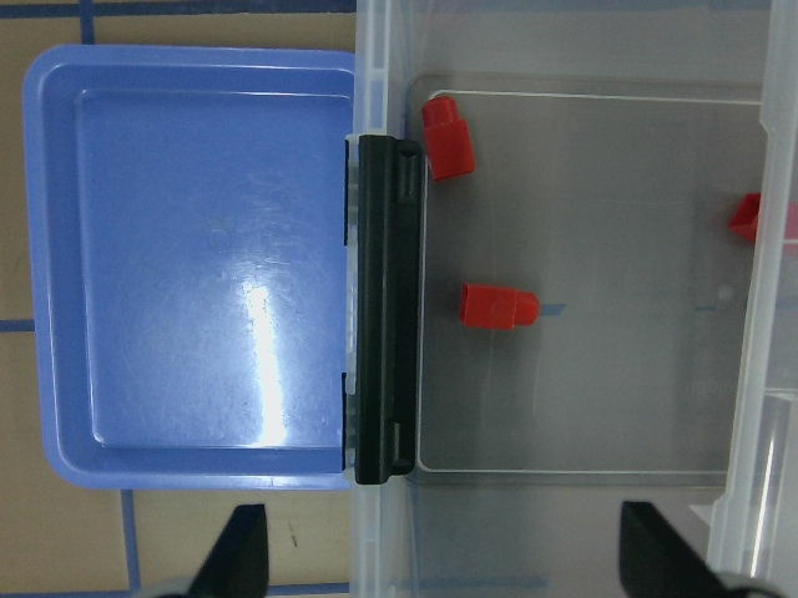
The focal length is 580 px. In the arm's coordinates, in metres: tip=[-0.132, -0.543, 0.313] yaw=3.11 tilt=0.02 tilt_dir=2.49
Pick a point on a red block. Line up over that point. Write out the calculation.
Red block: pixel (494, 308)
Where the gripper would land: (420, 375)
Error right in the image: about 0.061 m
Error up in the image: about 0.019 m
Image right, in the arm's axes = (cos(yaw), sin(yaw)) = (cos(3.11), sin(3.11)) = (-1.000, 0.032)
Image up, in the arm's axes = (-sin(yaw), cos(yaw)) = (-0.032, -1.000)
Move = error right * image right + error up * image up = 0.061 * (-1.000, 0.032) + 0.019 * (-0.032, -1.000) = (-0.062, -0.017) m
Goal = tip + move = (-0.132, -0.543) + (-0.062, -0.017) = (-0.194, -0.560) m
Distance to move = sqrt((-0.062)^2 + (-0.017)^2) = 0.064 m
Already lined up (within 0.02 m)? 0.064 >= 0.02, so no
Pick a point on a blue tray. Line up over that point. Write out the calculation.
Blue tray: pixel (187, 165)
Where the gripper would land: (420, 375)
Error right in the image: about -0.173 m
Error up in the image: about 0.130 m
Image right, in the arm's axes = (cos(yaw), sin(yaw)) = (cos(3.11), sin(3.11)) = (-1.000, 0.032)
Image up, in the arm's axes = (-sin(yaw), cos(yaw)) = (-0.032, -1.000)
Move = error right * image right + error up * image up = -0.173 * (-1.000, 0.032) + 0.130 * (-0.032, -1.000) = (0.169, -0.136) m
Goal = tip + move = (-0.132, -0.543) + (0.169, -0.136) = (0.037, -0.679) m
Distance to move = sqrt(0.169^2 + (-0.136)^2) = 0.217 m
Already lined up (within 0.02 m)? 0.217 >= 0.02, so no
